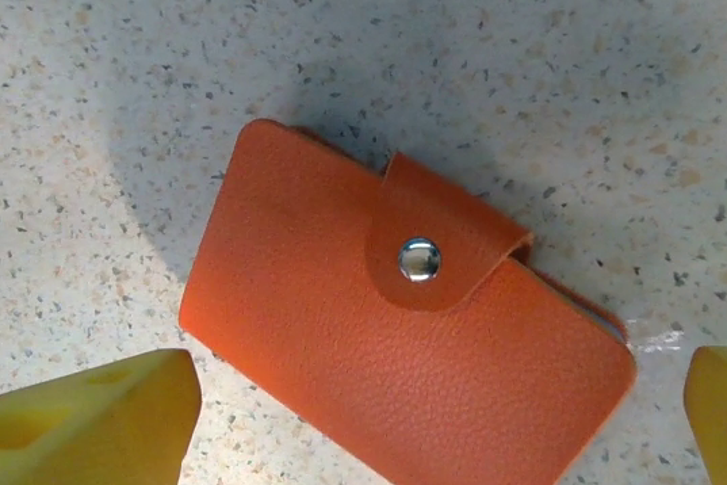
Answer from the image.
From where the picture was taken, the small metal stud located at x=420, y=260 is about 4 inches away.
The side of the gripper that the wallet located at x=381, y=301 is on is the left.
